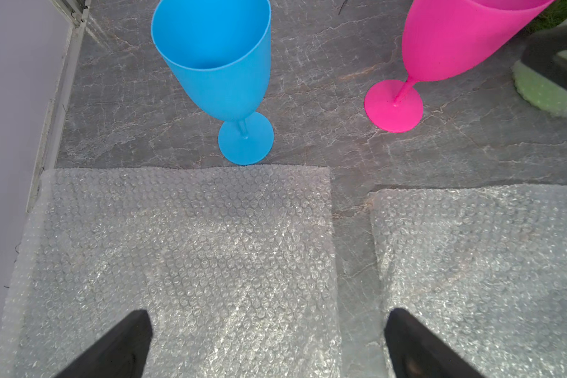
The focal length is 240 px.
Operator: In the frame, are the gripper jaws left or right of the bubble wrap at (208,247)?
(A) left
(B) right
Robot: (B) right
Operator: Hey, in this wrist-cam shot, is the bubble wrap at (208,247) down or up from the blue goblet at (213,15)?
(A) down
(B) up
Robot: (A) down
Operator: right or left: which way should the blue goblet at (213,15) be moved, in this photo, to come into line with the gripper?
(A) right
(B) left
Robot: (A) right
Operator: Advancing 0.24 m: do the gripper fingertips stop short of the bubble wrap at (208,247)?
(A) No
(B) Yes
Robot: (A) No
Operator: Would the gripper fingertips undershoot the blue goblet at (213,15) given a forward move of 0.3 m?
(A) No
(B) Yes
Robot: (A) No
